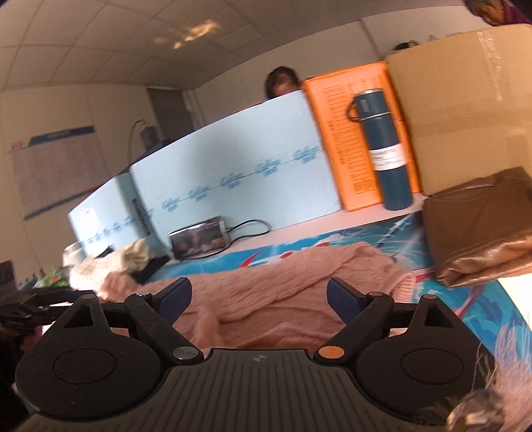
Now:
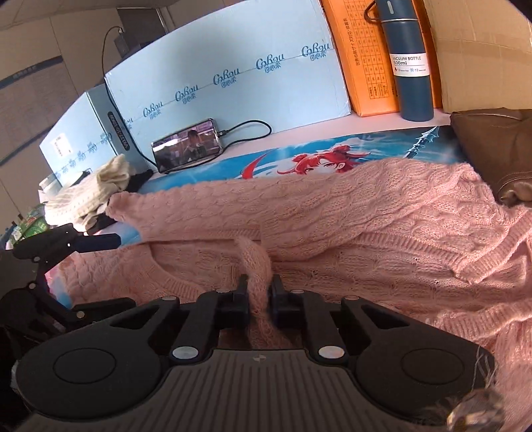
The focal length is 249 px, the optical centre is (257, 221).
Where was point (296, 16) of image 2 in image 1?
[289, 122]
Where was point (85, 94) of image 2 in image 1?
[114, 179]
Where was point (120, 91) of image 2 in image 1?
[144, 183]
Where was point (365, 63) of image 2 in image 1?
[349, 161]
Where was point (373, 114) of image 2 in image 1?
[360, 207]
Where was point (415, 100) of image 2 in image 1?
[394, 189]
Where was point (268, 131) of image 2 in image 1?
[267, 229]
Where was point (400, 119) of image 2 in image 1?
[384, 210]
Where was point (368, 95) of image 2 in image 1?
[353, 191]
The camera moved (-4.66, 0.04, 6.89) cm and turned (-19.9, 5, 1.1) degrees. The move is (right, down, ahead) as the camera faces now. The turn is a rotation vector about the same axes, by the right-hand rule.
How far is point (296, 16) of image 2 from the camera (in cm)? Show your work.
Same point in image 1: (289, 122)
Lens distortion: too large to triangulate
Depth ≈ 32.3 cm
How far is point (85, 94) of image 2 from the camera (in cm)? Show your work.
Same point in image 1: (114, 179)
Lens distortion: too large to triangulate
Depth ≈ 43.1 cm
